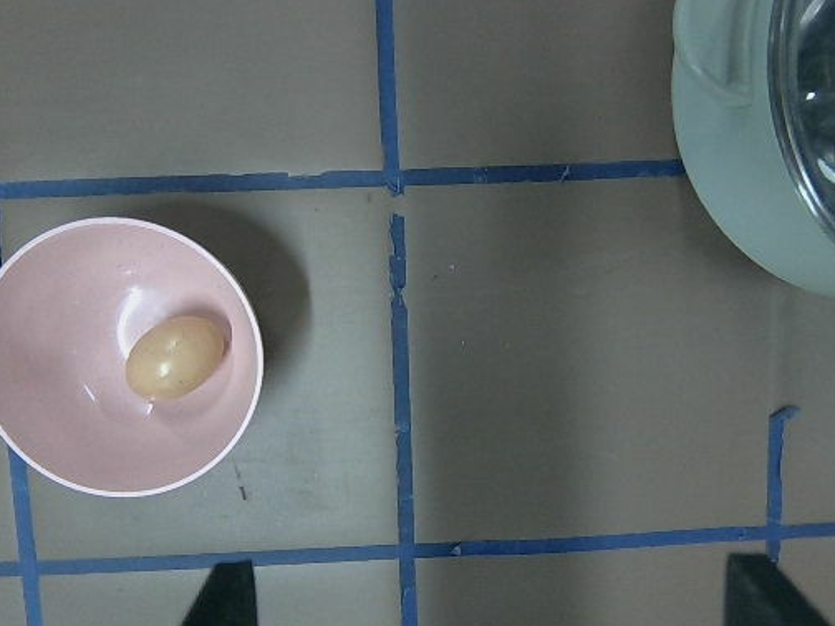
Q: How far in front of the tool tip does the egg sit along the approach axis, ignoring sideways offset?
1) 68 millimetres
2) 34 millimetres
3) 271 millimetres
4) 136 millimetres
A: 3
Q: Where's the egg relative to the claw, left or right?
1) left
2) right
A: 1
